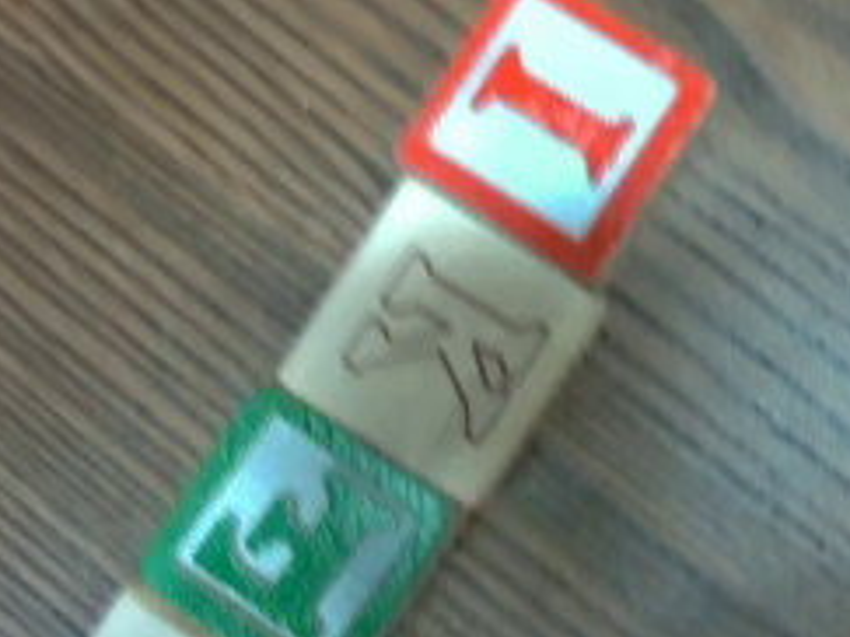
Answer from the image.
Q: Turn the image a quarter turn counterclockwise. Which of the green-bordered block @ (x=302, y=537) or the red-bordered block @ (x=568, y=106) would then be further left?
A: the red-bordered block
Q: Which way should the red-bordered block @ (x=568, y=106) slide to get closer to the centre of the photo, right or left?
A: left
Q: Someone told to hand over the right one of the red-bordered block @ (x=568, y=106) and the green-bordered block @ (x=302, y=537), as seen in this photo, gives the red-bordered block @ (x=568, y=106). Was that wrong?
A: no
